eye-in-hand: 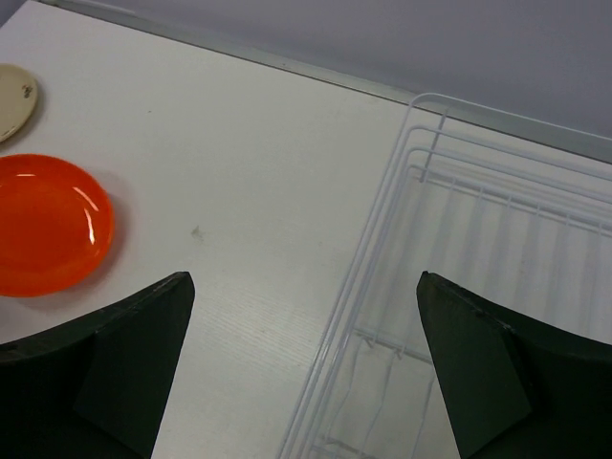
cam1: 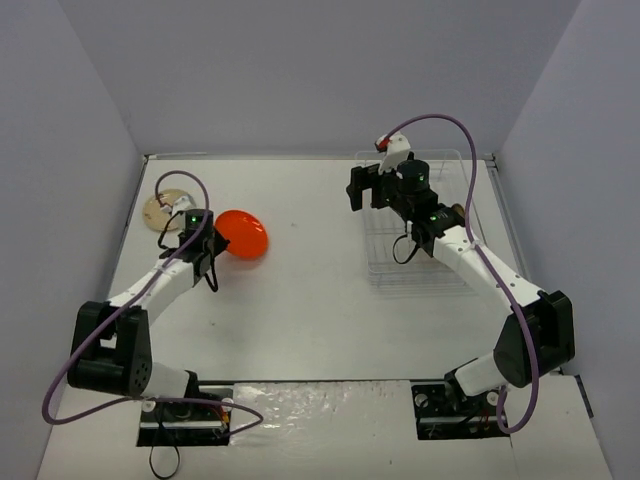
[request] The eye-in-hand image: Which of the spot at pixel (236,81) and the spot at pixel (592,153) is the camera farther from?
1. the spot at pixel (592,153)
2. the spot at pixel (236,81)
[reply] 2
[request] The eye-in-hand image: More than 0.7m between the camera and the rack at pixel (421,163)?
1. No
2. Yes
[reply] 1
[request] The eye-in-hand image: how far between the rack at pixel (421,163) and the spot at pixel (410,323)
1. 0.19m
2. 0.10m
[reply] 1
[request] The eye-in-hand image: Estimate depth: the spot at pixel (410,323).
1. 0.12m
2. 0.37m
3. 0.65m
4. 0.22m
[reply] 2
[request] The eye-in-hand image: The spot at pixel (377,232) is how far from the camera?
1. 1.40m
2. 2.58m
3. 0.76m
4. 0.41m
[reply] 4
